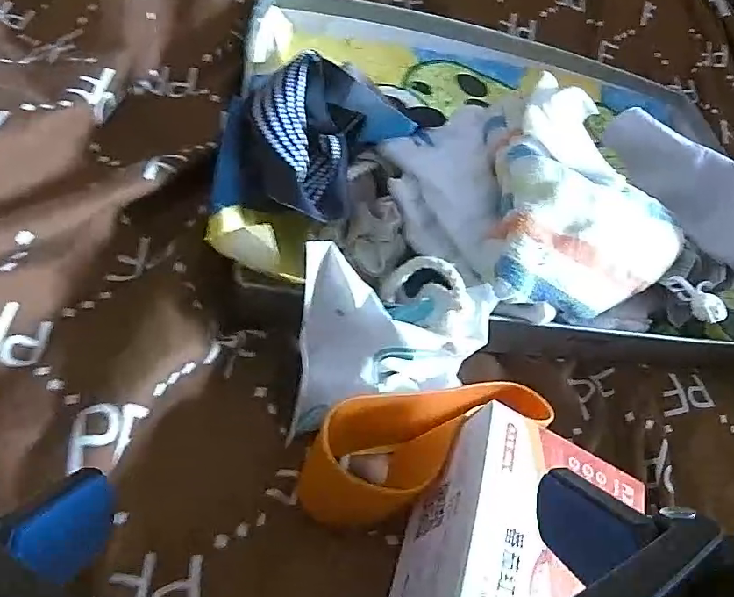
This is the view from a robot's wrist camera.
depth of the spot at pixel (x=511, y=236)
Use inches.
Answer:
Roughly 10.3 in
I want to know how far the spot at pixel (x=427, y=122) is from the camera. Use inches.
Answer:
Roughly 13.2 in
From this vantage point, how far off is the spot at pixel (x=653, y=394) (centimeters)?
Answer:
Roughly 31.8 cm
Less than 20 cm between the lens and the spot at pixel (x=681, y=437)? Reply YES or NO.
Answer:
NO
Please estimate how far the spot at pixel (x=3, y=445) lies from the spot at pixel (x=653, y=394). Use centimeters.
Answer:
Roughly 29.7 cm
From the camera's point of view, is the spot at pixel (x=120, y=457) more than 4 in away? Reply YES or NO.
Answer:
YES
